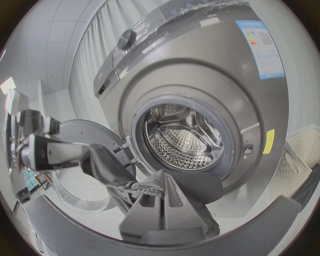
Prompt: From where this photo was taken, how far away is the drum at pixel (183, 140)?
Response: 56.1 centimeters

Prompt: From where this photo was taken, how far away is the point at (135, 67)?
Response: 18.7 centimeters

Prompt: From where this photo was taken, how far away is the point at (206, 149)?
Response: 50.4 centimeters

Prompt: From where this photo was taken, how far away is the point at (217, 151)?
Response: 44.3 centimeters

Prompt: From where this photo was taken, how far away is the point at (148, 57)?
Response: 16.0 centimeters

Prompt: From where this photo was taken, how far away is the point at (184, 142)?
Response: 55.9 centimeters

